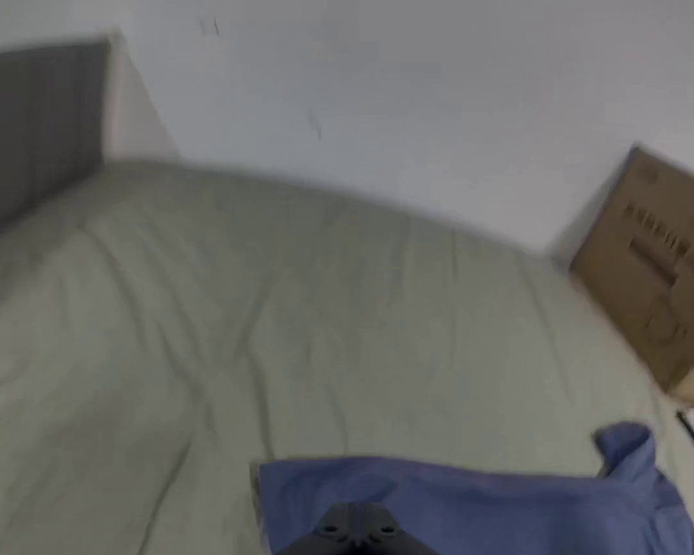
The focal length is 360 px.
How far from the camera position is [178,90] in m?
0.849

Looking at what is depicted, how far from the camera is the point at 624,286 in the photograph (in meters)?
0.848

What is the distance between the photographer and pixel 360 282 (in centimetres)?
60.6

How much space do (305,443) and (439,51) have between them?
3.067 feet

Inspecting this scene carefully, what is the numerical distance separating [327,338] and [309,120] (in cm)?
67.3

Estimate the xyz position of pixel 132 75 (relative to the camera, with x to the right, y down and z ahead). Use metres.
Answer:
(-0.577, -0.583, 0.810)

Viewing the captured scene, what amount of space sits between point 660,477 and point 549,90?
0.962 meters

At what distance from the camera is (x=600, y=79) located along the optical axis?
0.800 m

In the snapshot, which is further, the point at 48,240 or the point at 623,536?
the point at 48,240

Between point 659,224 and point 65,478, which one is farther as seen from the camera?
point 659,224

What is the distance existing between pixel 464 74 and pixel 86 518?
1097mm

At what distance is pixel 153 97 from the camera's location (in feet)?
2.789

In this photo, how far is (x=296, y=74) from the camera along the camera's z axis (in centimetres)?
84.9

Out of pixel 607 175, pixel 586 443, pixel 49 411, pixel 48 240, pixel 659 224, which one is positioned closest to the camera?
pixel 49 411

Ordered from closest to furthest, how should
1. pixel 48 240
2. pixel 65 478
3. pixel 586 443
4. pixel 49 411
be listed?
pixel 65 478 < pixel 49 411 < pixel 586 443 < pixel 48 240

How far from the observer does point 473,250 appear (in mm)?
904

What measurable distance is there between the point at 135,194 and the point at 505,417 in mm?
834

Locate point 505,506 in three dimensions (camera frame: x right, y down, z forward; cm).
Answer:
(16.7, 23.2, 30.0)

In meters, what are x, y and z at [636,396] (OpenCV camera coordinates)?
(0.595, 0.214, 0.561)

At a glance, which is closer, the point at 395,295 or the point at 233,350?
the point at 233,350

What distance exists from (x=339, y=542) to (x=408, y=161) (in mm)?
990

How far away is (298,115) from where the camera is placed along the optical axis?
90.4cm

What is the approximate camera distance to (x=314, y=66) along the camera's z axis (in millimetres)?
841
